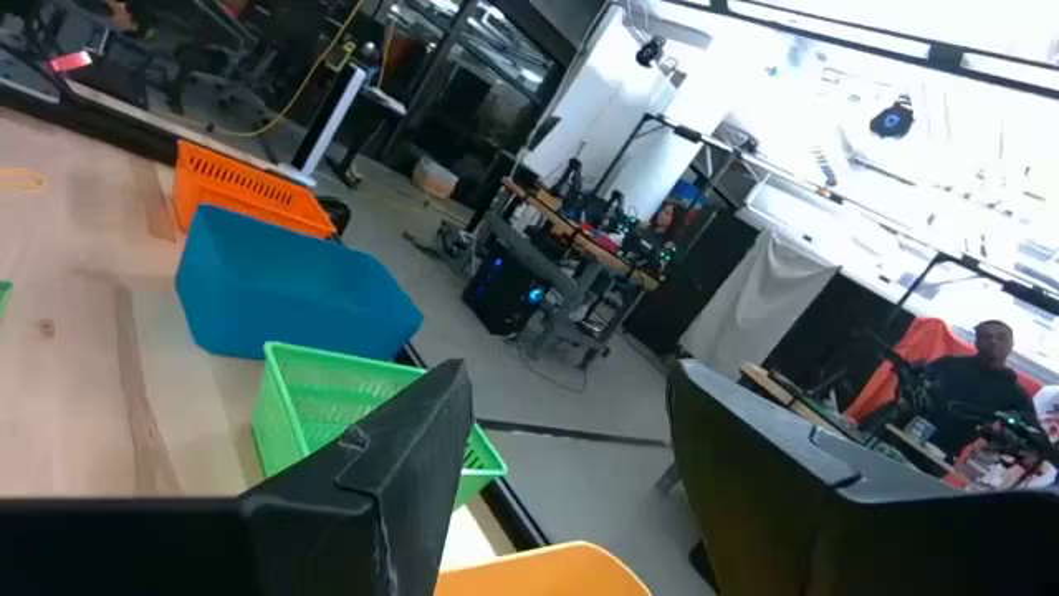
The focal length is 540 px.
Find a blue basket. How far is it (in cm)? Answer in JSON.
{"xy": [267, 259], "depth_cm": 49.7}
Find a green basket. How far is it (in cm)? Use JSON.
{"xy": [321, 389], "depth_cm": 37.5}
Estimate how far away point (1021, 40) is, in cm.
302.1
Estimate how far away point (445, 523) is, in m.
0.088
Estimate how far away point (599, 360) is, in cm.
446.1
